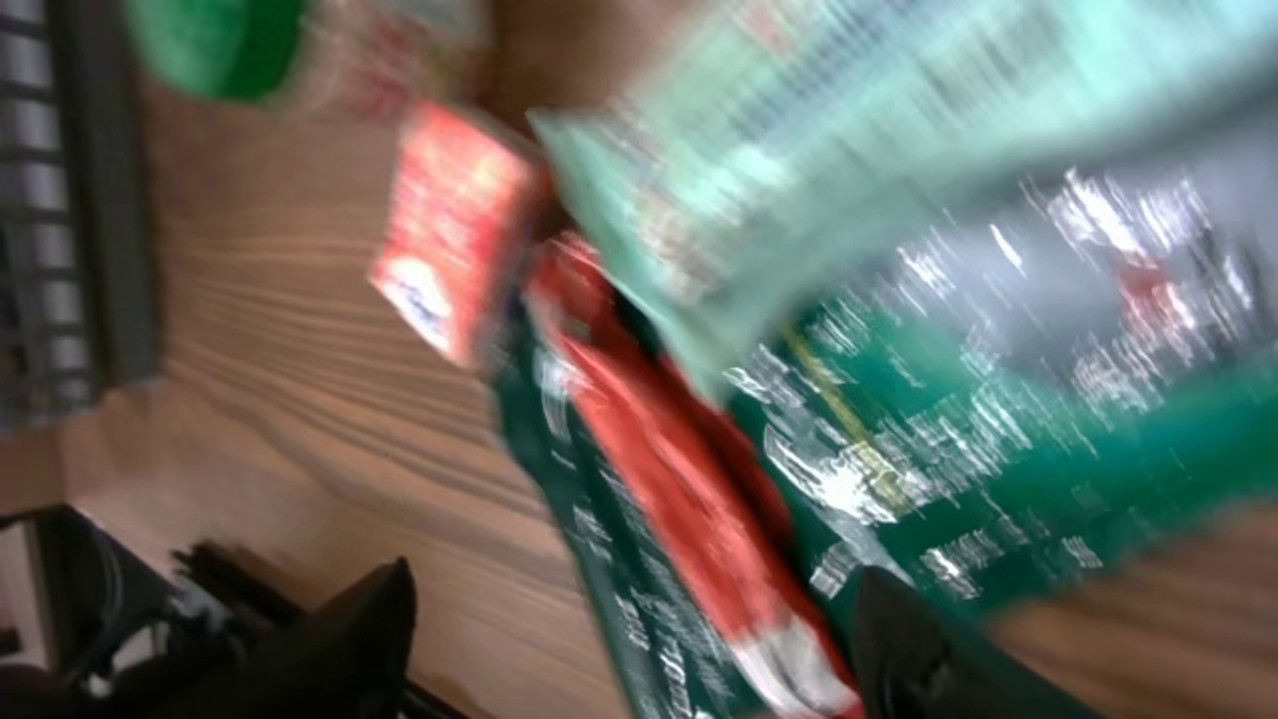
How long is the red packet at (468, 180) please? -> 7.7 cm end to end.
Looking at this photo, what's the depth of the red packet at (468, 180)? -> About 20.0 cm from the camera.
